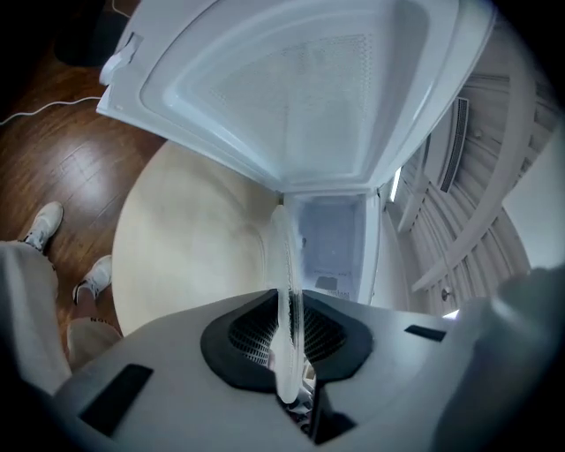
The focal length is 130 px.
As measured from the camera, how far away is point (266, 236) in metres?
0.31

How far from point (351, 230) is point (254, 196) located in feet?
1.34

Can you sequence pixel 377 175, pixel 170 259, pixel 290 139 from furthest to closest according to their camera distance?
pixel 377 175, pixel 290 139, pixel 170 259

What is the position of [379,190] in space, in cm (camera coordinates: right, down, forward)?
(21.3, -7.8, 25.2)

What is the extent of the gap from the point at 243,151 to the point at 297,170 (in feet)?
0.35

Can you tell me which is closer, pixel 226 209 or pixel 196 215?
pixel 196 215

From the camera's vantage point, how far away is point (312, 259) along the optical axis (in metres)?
0.51

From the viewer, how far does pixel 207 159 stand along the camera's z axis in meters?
0.15

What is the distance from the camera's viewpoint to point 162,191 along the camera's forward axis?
107mm

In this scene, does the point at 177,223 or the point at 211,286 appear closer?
the point at 177,223

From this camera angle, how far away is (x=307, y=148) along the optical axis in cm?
16.3

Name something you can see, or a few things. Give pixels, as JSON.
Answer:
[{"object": "clear glass turntable plate", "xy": [284, 290]}]

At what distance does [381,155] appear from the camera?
0.451 feet

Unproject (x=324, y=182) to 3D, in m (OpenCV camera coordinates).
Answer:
(0.088, -0.091, 0.265)

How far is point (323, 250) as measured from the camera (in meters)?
0.51

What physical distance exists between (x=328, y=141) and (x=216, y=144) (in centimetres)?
13.5

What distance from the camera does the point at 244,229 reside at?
23.6 centimetres

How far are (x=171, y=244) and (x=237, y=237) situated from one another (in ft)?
0.36
